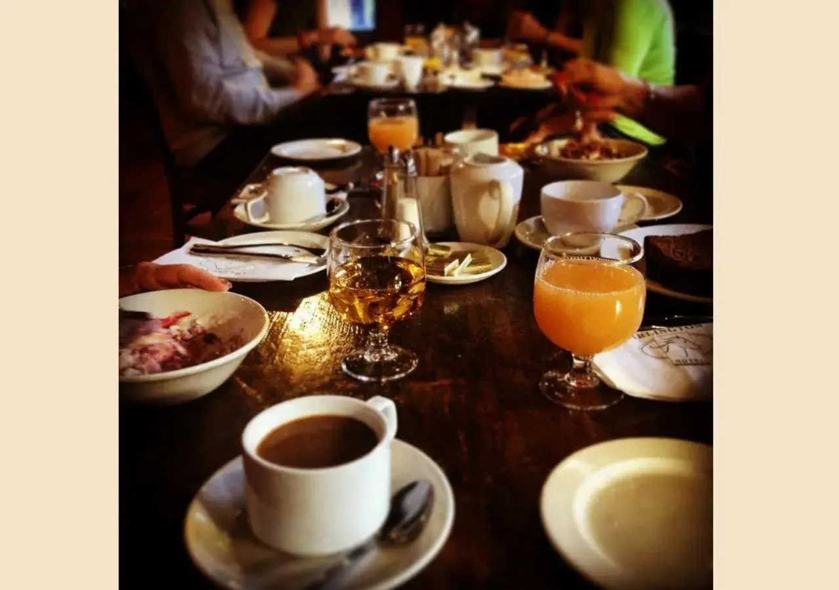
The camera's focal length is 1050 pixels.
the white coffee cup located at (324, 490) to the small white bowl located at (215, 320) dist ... 28.9 centimeters
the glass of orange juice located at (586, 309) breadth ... 8.4 centimeters
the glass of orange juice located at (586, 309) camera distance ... 78.0 centimeters
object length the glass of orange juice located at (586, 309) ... 13.4 centimeters
